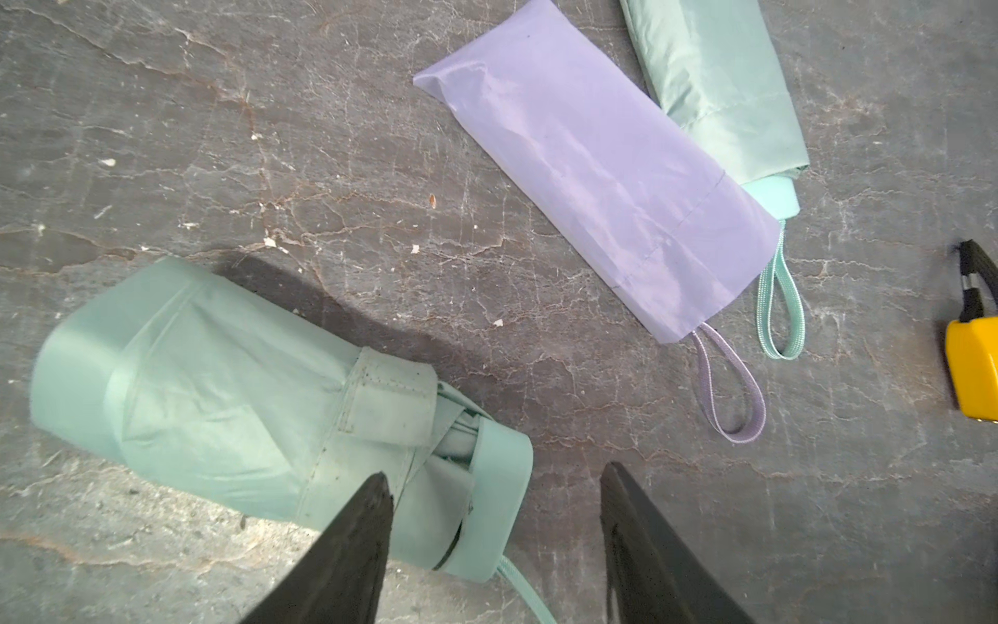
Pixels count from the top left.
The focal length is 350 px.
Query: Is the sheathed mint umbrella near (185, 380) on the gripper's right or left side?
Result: left
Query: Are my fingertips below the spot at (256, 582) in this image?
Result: no
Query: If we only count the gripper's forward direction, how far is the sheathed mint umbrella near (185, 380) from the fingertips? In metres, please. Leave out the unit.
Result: 0.021
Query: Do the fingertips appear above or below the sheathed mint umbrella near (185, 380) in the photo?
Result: below
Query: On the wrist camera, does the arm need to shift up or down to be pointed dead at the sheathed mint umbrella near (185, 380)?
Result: up
